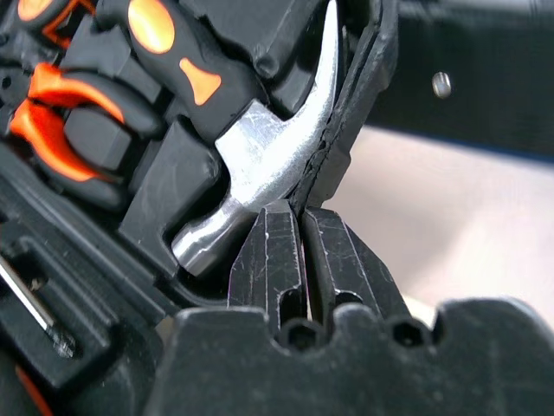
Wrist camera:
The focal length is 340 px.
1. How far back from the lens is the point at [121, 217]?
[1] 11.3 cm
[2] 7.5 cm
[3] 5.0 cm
[1]
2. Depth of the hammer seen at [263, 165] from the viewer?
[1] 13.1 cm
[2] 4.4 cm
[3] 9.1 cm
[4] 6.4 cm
[3]
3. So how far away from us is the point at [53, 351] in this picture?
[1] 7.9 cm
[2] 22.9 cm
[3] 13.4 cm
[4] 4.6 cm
[1]
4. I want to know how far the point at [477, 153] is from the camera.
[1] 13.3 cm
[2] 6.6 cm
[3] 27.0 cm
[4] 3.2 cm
[3]
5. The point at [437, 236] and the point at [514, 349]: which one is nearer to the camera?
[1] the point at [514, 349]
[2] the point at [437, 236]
[1]
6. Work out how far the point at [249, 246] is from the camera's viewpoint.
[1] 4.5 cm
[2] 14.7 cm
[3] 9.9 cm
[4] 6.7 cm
[4]
